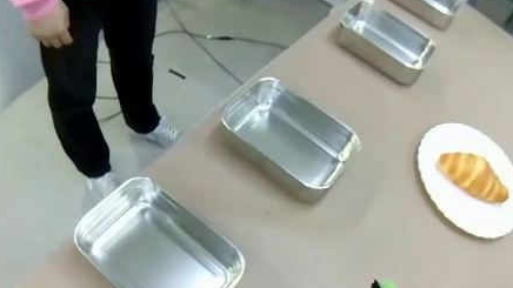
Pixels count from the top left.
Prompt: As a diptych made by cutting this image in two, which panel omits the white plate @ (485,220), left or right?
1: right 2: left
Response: 2

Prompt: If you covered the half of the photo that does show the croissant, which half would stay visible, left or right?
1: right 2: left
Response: 2

